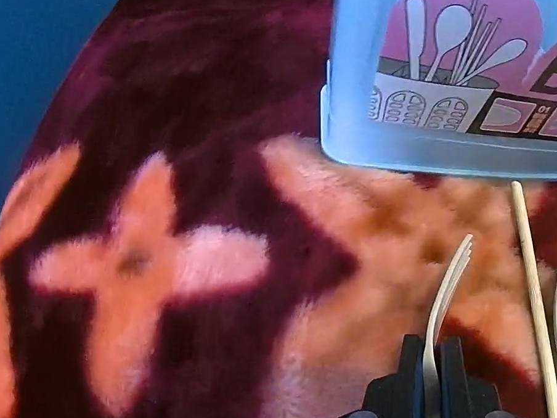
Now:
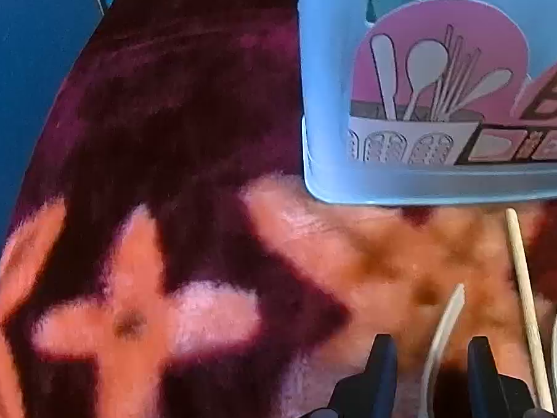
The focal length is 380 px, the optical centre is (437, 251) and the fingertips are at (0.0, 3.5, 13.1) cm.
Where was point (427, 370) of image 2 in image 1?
[432, 324]
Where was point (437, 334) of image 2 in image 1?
[442, 289]
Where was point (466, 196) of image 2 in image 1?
[474, 168]
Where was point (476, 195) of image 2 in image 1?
[484, 169]
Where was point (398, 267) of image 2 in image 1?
[407, 224]
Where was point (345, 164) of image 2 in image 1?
[364, 124]
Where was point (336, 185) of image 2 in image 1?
[353, 146]
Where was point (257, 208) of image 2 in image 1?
[274, 161]
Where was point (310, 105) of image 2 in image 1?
[338, 63]
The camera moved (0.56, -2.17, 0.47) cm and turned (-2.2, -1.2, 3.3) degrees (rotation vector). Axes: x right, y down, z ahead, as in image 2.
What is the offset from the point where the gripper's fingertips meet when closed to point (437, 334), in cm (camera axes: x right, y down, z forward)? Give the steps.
Same point in image 1: (442, 289)
Lens distortion: small
Corrected for the turn = (442, 289) rotated by (2.2, 1.2, -3.3) degrees = (452, 274)
Disparity in y = 274 - 334 = -60 px
Pixels from centre = 274 - 251 = 23 px
Depth = (focal length × move down - pixels from centre × move ahead) / disparity = (380 × (-2.17) - 23 × 0.47) / (-60) = (-824.6 - 10.81) / (-60) = -835.41 / (-60) = 13.9 cm
Right of the camera = (x - centre x) × depth / focal length = (437 - 437) × 13.9 / 380 = 0.0 cm
Down from the camera = (y - centre y) × depth / focal length = (334 - 251) × 13.9 / 380 = 3.0 cm
From the fingertips = (right, down, depth) - fingertips = (0.0, 3.0, 13.9) - (0.0, 3.5, 13.1) = (0.0, -0.5, 0.8) cm
Between the fingers? maybe
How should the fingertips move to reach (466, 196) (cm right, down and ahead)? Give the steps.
Same point in image 1: (474, 168)
Lens distortion: small
Corrected for the turn = (474, 168) rotated by (2.2, 1.2, -3.3) degrees = (477, 150)
Disparity in y = 150 - 196 = -46 px
Pixels from centre = 150 - 251 = -101 px
Depth = (focal length × move down - pixels from centre × move ahead) / disparity = (380 × (-2.17) - (-101) × 0.47) / (-46) = (-824.6 - (-47.47)) / (-46) = -777.13 / (-46) = 16.9 cm
Right of the camera = (x - centre x) × depth / focal length = (466 - 437) × 16.9 / 380 = 1.3 cm
Down from the camera = (y - centre y) × depth / focal length = (196 - 251) × 16.9 / 380 = -2.4 cm
From the fingertips = (right, down, depth) - fingertips = (1.3, -2.4, 16.9) - (0.0, 3.5, 13.1) = (1.3, -5.9, 3.8) cm
Between the fingers? no
